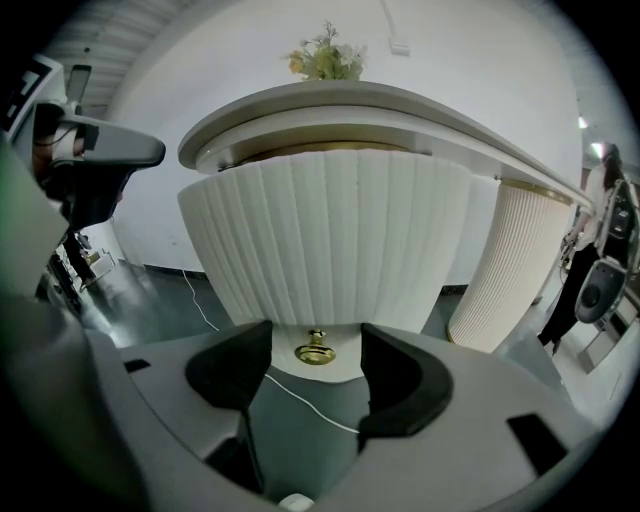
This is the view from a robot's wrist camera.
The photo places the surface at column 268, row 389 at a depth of 0.477 metres.
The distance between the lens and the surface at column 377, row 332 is 0.072 metres.
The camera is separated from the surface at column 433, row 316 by 0.701 metres.
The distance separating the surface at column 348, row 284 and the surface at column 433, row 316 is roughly 0.953 metres.
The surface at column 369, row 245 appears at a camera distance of 0.066 metres.
